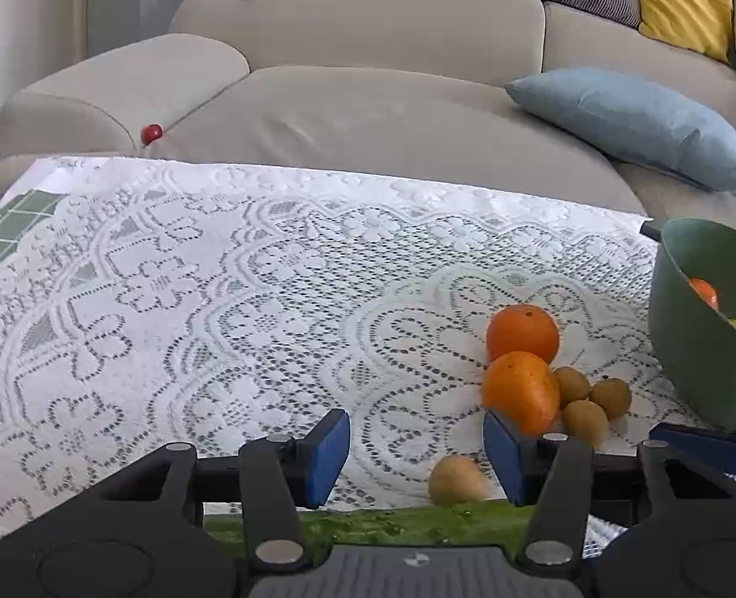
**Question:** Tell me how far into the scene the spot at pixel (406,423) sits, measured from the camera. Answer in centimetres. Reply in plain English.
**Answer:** In camera coordinates, the spot at pixel (406,423) has a depth of 23.0 centimetres.

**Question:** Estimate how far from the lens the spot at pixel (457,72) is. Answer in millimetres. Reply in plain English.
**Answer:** From where the picture was taken, the spot at pixel (457,72) is about 1027 millimetres away.

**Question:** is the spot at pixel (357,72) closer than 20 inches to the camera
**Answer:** no

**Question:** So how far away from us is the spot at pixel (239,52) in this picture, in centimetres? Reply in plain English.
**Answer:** The range from the camera to the spot at pixel (239,52) is 100.6 centimetres.

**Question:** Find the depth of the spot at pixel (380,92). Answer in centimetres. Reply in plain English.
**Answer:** Measured from the camera, the spot at pixel (380,92) is 72.5 centimetres away.

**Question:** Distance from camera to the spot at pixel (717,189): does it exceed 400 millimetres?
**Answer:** yes

